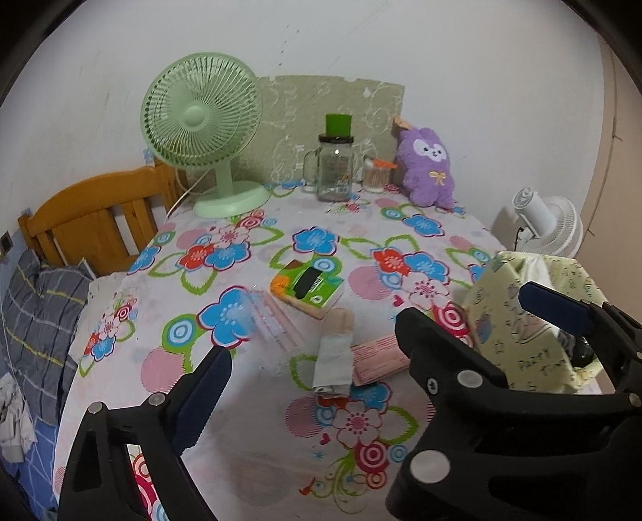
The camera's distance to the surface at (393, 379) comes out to 21.3 cm.
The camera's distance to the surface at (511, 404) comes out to 4.1 cm.
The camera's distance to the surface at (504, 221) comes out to 73.0 cm.
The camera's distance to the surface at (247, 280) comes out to 31.2 cm.
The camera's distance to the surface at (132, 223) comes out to 56.4 cm.
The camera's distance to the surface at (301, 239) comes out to 38.7 cm.
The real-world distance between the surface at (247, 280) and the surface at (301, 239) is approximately 11.8 cm.
